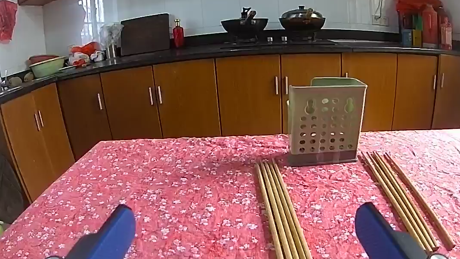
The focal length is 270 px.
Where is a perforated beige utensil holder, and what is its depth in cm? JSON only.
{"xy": [325, 110], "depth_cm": 41.9}
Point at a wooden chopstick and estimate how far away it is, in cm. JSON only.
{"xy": [447, 240], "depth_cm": 23.9}
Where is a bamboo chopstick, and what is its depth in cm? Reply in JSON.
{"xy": [265, 199], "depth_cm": 36.3}
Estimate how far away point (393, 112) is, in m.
1.61
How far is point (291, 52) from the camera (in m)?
1.47
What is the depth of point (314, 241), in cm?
28.6
